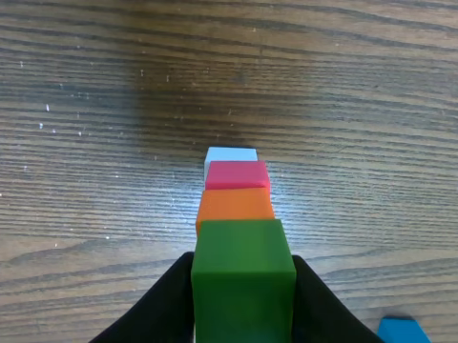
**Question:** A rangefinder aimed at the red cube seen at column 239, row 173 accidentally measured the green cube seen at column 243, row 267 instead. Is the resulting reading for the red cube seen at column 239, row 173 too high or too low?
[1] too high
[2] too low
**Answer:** [2] too low

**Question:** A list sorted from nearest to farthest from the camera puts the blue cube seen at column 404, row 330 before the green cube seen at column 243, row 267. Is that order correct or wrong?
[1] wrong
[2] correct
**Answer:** [1] wrong

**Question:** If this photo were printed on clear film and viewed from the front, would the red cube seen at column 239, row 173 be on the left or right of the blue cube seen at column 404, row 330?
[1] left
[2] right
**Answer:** [1] left

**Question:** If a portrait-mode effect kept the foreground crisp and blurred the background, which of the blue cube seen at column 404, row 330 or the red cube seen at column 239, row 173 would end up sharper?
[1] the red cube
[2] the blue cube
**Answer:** [1] the red cube

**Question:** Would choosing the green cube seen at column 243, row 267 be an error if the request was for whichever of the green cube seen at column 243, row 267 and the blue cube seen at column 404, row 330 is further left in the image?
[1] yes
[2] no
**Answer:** [2] no

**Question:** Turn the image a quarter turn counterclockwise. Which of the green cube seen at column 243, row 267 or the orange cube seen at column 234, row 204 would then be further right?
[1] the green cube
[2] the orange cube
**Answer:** [1] the green cube

